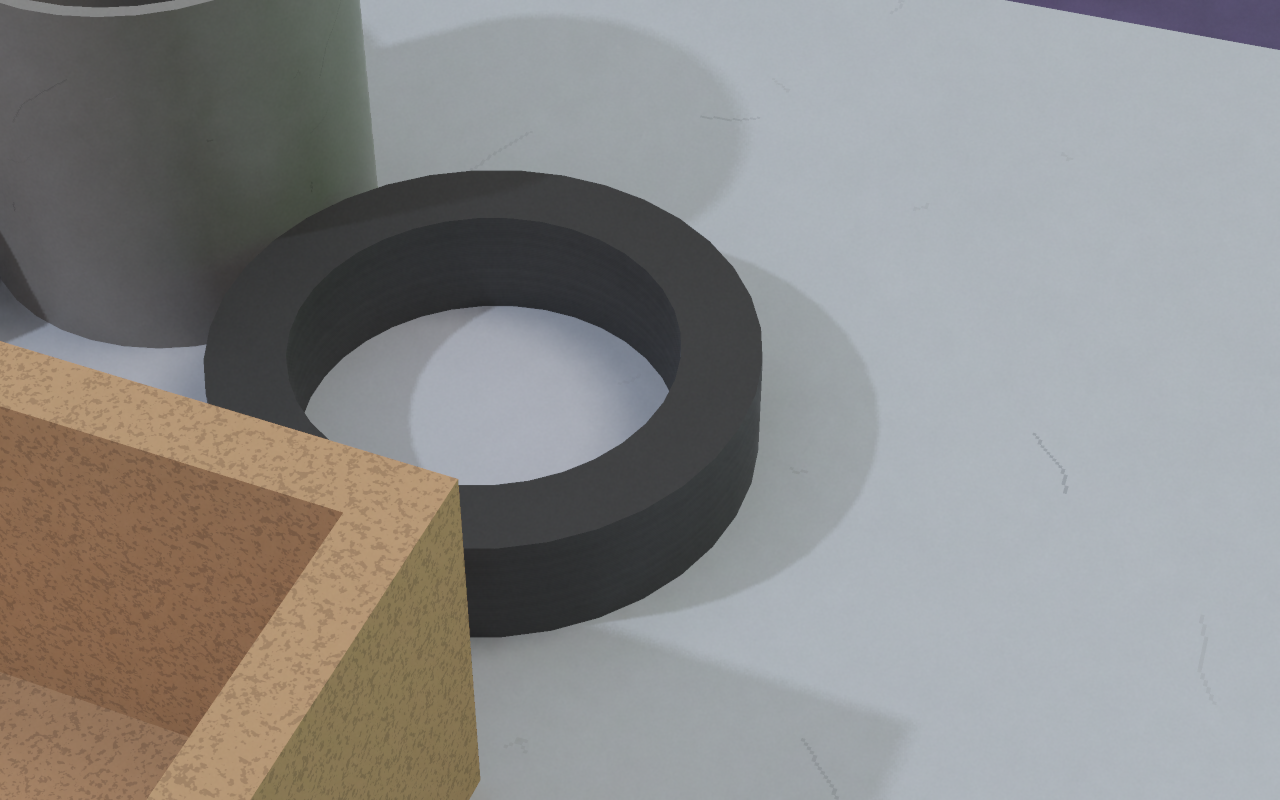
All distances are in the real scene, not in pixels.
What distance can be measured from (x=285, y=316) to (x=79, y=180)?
0.158 ft

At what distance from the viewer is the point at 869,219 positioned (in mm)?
529

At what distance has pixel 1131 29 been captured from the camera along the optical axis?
580 mm

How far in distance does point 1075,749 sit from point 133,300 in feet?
0.682

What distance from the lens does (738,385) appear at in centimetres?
45.6

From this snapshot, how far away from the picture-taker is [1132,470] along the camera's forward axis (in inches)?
18.62

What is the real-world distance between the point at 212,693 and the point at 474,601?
0.052m

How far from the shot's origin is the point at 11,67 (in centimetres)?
45.5

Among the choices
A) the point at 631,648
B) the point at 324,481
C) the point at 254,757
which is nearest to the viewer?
the point at 254,757

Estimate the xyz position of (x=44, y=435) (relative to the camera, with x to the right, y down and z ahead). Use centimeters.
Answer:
(-9.4, 0.6, 37.9)

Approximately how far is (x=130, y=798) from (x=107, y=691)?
0.068ft

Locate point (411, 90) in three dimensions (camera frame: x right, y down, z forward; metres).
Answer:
(-0.053, -0.072, 0.562)

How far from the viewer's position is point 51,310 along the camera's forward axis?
1.641ft

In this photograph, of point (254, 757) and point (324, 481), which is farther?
point (324, 481)

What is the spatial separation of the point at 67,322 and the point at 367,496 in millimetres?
159

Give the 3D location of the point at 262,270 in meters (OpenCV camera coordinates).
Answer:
(-0.075, -0.026, 0.479)

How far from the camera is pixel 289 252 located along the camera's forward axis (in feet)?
1.586

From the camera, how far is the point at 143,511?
1.252 ft

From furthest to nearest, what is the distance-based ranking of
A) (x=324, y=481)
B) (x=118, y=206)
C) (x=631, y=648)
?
1. (x=118, y=206)
2. (x=631, y=648)
3. (x=324, y=481)

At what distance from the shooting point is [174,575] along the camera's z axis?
0.390m

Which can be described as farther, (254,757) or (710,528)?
(710,528)

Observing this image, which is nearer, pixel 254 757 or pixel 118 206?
pixel 254 757

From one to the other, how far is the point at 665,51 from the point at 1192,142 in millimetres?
125
